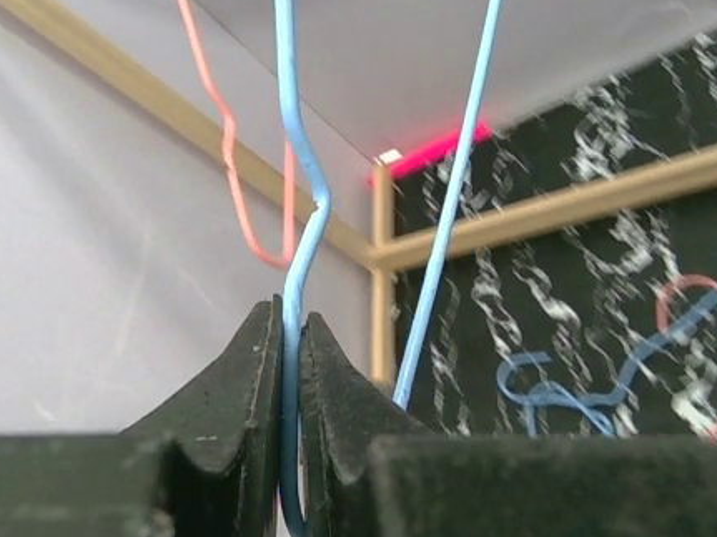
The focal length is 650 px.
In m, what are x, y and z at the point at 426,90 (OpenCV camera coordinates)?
(0.076, -0.200, 0.733)

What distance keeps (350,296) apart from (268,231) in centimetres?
13.3

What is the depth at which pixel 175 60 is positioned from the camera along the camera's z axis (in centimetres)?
56.5

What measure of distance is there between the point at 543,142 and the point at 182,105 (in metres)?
0.389

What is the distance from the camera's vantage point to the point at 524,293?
0.650 meters

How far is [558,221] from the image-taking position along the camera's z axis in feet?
2.113

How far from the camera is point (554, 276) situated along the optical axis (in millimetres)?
638

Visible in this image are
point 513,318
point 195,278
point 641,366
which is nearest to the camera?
point 195,278

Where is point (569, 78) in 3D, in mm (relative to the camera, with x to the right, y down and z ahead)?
(225, -204, 710)

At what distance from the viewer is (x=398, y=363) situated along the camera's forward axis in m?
0.699

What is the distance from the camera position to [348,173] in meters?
0.787

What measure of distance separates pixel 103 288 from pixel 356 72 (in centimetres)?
39.9

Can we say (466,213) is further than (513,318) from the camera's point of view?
Yes

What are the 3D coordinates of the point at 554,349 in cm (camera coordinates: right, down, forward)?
(17.6, 7.3, 61.0)

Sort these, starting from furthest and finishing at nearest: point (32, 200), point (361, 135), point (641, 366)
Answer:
point (361, 135) > point (641, 366) > point (32, 200)

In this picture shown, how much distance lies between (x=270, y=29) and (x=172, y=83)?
0.491ft

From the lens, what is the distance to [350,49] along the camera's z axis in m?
0.680

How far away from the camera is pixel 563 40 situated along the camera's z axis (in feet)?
2.224

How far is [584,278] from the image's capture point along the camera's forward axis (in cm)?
62.2

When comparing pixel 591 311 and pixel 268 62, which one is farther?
pixel 268 62

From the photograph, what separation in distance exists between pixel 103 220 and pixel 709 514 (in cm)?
45.6

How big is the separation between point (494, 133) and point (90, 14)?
45.0cm

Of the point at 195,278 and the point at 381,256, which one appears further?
the point at 381,256
